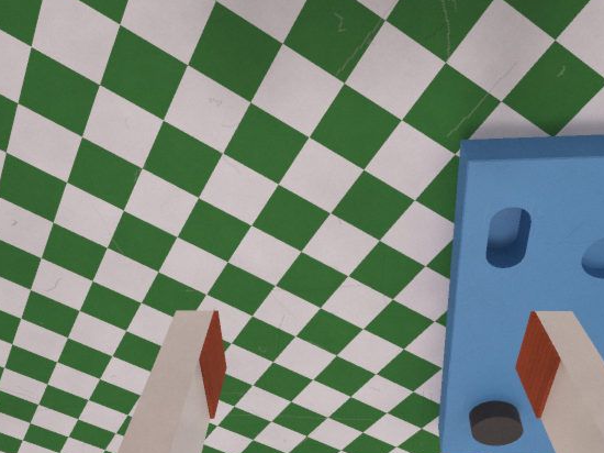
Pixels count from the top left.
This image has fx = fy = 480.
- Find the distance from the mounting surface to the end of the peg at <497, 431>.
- 0.9 centimeters.
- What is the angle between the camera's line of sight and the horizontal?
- 54 deg.
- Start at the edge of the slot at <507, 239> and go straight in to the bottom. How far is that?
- 1.2 centimeters.
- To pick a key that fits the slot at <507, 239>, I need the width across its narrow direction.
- 1.4 centimeters.
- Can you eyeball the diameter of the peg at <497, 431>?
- 2.4 centimeters.
